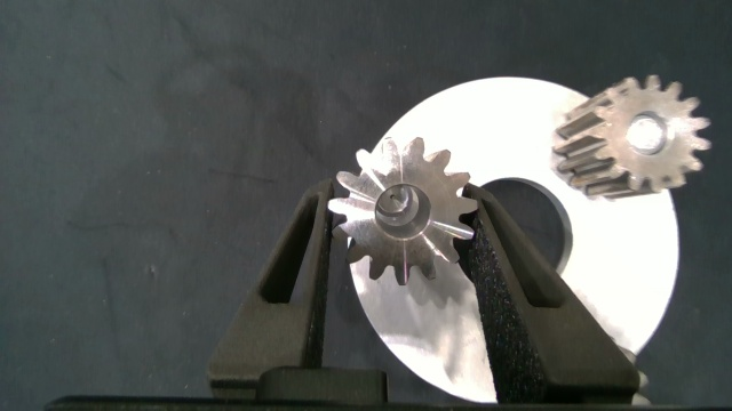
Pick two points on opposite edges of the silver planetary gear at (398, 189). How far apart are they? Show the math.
Physical size ≈ 3.6 cm
Endpoints: (386, 140), (417, 266)
Apparent size = sqrt((417 - 386)^2 + (266 - 140)^2) = 130 px
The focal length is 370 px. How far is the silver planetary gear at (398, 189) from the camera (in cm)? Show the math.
Depth = focal length * physical size / apparent size = 370 * 3.6 / 130 = 10.2 cm
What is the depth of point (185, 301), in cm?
16.2
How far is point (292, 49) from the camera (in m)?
0.169
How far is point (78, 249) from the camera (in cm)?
16.4
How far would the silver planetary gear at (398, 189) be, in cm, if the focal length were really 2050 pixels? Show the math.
Depth = focal length * physical size / apparent size = 2050 * 3.6 / 130 = 56.8 cm
